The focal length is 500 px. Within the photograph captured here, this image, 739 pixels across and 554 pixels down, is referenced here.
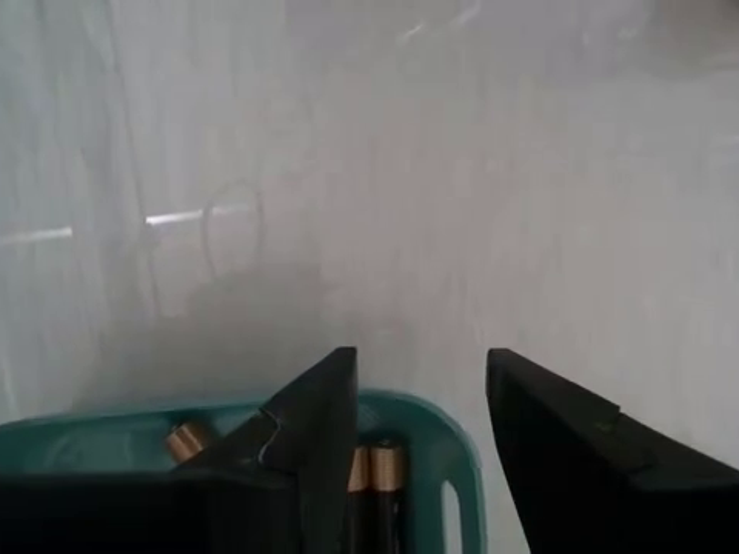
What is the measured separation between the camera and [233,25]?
19.5 centimetres

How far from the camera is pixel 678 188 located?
22.4cm

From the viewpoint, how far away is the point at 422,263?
204 mm

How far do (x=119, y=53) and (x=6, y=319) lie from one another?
10.6 cm

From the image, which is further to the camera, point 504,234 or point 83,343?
point 504,234

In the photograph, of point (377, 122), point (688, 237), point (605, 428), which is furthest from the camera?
point (688, 237)

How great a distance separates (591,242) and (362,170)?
0.10 meters

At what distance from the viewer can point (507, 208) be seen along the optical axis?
0.21 metres

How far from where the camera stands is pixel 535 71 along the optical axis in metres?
0.21

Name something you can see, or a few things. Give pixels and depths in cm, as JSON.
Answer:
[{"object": "green tray", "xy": [110, 445], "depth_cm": 18.1}]

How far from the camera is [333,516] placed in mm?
76

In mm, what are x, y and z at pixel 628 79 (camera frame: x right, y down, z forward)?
(116, -89, 222)

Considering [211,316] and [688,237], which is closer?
[211,316]

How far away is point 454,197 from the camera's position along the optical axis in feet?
0.68

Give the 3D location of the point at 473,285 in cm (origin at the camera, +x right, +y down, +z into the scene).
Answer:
(4.3, 0.4, 20.7)

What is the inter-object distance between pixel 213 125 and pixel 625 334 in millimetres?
193

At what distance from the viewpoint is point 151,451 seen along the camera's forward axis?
0.18 meters
